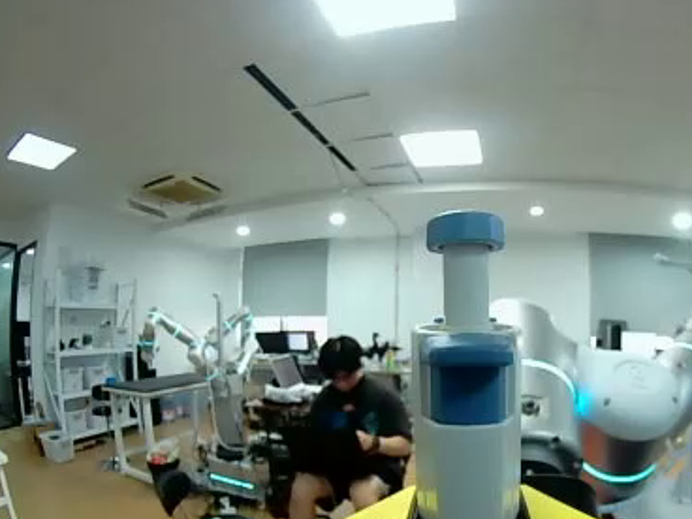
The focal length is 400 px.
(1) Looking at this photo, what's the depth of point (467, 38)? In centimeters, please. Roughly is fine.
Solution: 182 cm
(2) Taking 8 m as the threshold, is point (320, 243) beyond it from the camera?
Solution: No
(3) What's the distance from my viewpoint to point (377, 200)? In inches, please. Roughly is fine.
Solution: 168 in
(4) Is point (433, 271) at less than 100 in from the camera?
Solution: No
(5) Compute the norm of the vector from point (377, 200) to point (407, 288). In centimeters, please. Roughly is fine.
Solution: 165 cm
